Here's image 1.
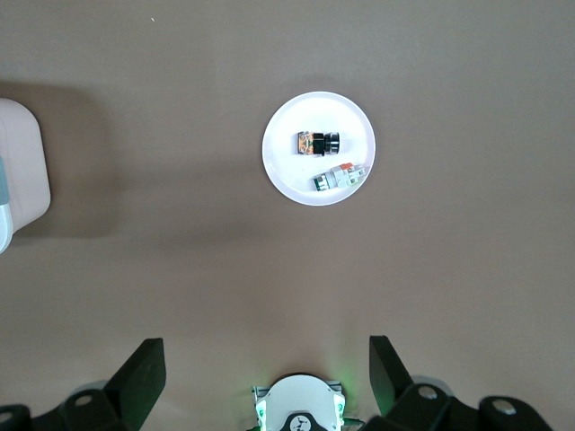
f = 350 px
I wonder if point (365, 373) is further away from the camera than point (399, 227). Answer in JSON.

{"value": true}

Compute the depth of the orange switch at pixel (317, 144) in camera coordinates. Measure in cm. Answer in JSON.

{"value_cm": 54.1}

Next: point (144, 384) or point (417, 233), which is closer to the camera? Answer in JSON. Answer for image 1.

{"value": "point (144, 384)"}

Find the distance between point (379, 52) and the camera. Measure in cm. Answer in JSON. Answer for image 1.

{"value_cm": 53.5}

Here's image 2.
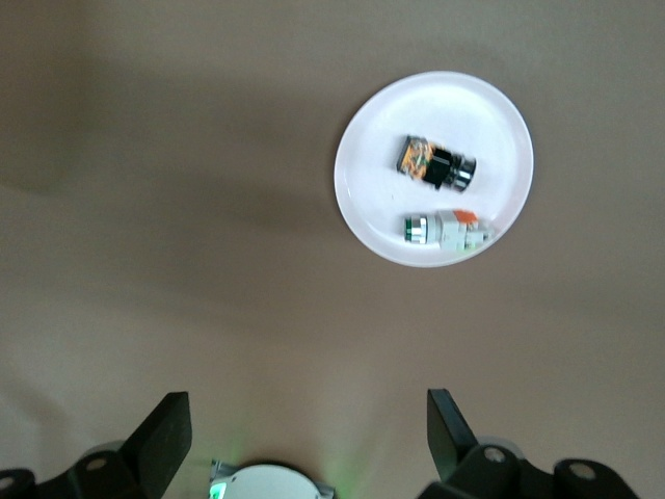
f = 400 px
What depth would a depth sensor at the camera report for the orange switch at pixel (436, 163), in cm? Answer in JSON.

{"value_cm": 35.4}

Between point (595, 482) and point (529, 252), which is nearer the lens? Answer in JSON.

{"value": "point (595, 482)"}

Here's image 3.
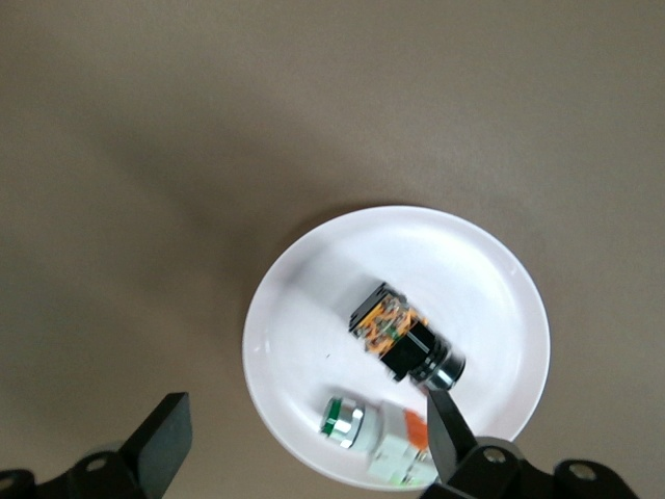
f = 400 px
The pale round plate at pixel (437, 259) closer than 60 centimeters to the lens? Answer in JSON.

{"value": true}

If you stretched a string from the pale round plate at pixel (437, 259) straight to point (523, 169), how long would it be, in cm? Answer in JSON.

{"value_cm": 7.3}

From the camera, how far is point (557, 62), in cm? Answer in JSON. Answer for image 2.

{"value_cm": 34.4}

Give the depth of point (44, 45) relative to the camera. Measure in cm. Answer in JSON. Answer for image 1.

{"value_cm": 52.4}

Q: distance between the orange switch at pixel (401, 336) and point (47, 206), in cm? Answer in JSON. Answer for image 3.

{"value_cm": 23.4}

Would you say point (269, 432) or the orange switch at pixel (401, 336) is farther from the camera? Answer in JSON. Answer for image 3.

{"value": "point (269, 432)"}

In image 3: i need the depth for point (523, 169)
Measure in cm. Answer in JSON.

{"value_cm": 23.4}

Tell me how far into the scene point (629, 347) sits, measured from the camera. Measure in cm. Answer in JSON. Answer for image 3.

{"value_cm": 25.1}

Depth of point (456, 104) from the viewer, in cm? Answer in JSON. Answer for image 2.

{"value_cm": 35.5}

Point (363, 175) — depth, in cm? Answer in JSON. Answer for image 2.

{"value_cm": 38.8}

